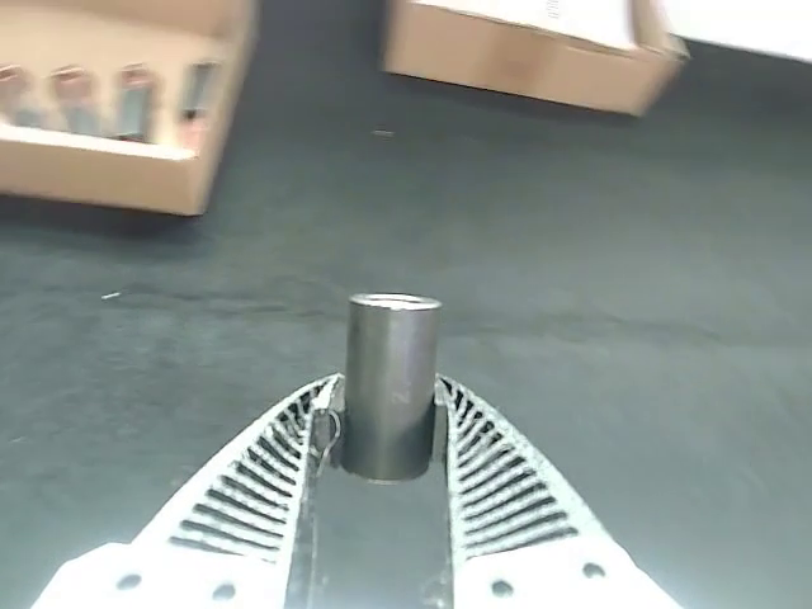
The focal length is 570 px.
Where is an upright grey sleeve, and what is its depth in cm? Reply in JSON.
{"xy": [391, 373], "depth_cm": 11.6}
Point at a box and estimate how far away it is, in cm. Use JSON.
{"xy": [533, 57], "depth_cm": 38.3}
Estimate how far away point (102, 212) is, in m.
0.289
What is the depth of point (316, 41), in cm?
39.5
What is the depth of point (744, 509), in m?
0.279
